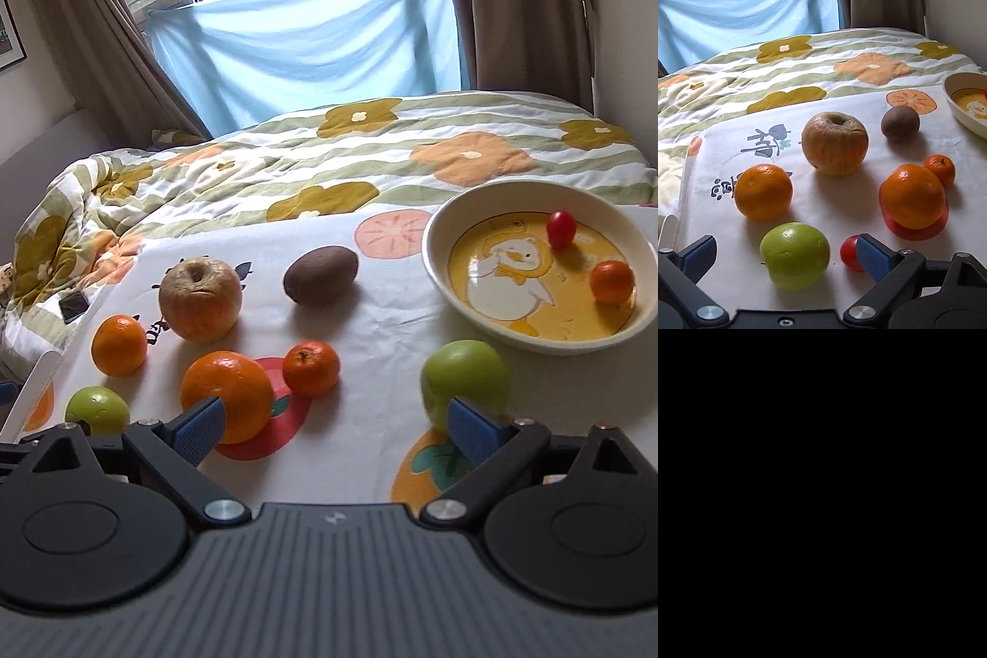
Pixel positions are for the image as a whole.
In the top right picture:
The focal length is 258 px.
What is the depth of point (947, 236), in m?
0.21
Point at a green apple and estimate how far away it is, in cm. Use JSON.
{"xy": [794, 261], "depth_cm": 18.0}
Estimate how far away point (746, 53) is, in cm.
117.6
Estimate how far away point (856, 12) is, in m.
1.26
